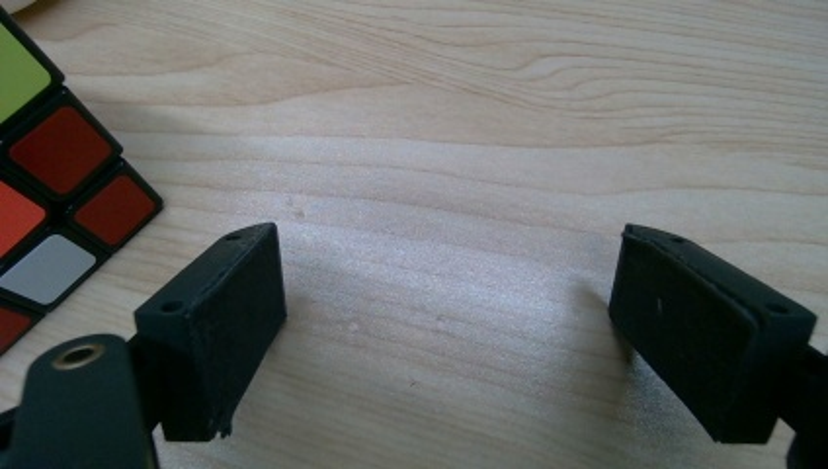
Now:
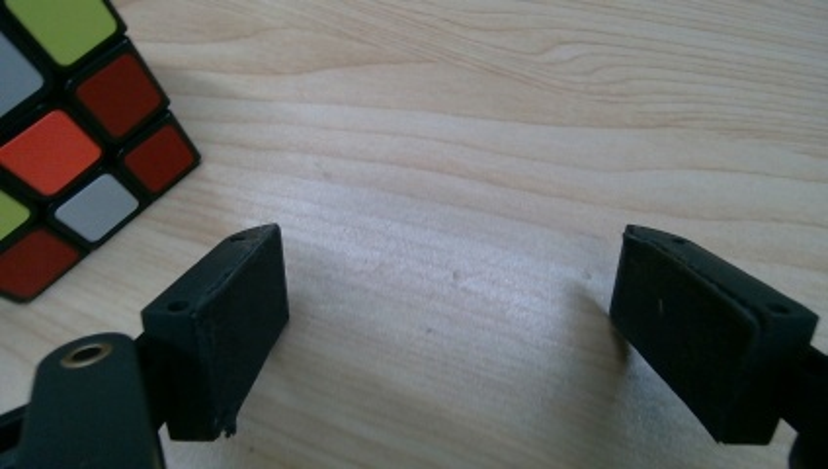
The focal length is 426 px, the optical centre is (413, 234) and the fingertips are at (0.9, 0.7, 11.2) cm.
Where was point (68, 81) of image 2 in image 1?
[0, 142]
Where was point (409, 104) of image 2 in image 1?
[384, 131]
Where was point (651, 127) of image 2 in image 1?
[638, 144]
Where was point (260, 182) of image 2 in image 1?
[228, 226]
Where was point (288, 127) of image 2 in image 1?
[256, 164]
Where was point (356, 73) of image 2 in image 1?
[327, 99]
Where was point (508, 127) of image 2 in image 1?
[489, 152]
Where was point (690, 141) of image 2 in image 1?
[679, 157]
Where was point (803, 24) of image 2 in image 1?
[788, 25]
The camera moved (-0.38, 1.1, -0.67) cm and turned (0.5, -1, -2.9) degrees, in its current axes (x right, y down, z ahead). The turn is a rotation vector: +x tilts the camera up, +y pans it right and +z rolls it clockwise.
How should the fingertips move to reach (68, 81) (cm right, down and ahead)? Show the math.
Same point in image 1: (0, 142)
Lens distortion: small
With the camera's turn undone = (0, 142) rotated by (-0.5, 1, 2.9) degrees = (20, 127)
Disparity in x = 20 − 68 = -48 px
Pixels from centre = 20 − 413 = -393 px
Depth = (focal length × move right − pixels from centre × move ahead) / disparity = (426 × (-0.38) − (-393) × (-0.67)) / (-48) = (-161.88 − 263.31) / (-48) = -425.19 / (-48) = 8.9 cm
Right of the camera = (x − centre x) × depth / focal length = (68 − 413) × 8.9 / 426 = -7.2 cm
Down from the camera = (y − centre y) × depth / focal length = (81 − 234) × 8.9 / 426 = -3.2 cm
Offset = (right, down, depth) − fingertips = (-7.2, -3.2, 8.9) − (0.9, 0.7, 11.2) = (-8.1, -3.9, -2.3) cm
Would the fingertips close on that exact spot? no
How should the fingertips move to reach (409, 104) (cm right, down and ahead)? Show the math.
Same point in image 1: (384, 131)
Lens distortion: small
With the camera's turn undone = (384, 131) rotated by (-0.5, 1, 2.9) degrees = (397, 134)
Disparity in y = 134 − 104 = 30 px
Pixels from centre = 134 − 234 = -100 px
Depth = (focal length × move down − pixels from centre × move ahead) / disparity = (426 × 1.1 − (-100) × (-0.67)) / 30 = (468.6 − 67) / 30 = 401.6 / 30 = 13.4 cm
Right of the camera = (x − centre x) × depth / focal length = (409 − 413) × 13.4 / 426 = -0.1 cm
Down from the camera = (y − centre y) × depth / focal length = (104 − 234) × 13.4 / 426 = -4.1 cm
Offset = (right, down, depth) − fingertips = (-0.1, -4.1, 13.4) − (0.9, 0.7, 11.2) = (-1.0, -4.8, 2.2) cm
Would the fingertips close on that exact spot? no
